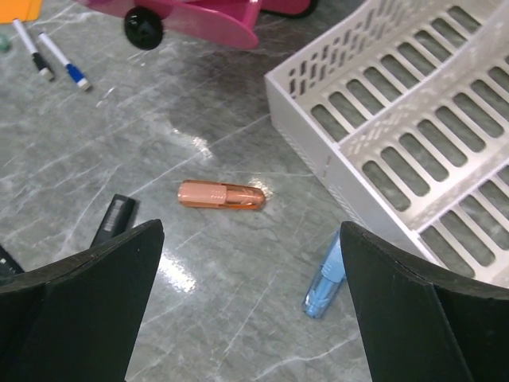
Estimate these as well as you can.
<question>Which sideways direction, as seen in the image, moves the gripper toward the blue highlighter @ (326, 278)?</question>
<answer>Right.</answer>
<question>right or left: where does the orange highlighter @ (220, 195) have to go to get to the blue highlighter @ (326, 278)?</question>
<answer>Right.</answer>
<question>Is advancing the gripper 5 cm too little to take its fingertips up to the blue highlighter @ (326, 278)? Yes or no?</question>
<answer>No.</answer>
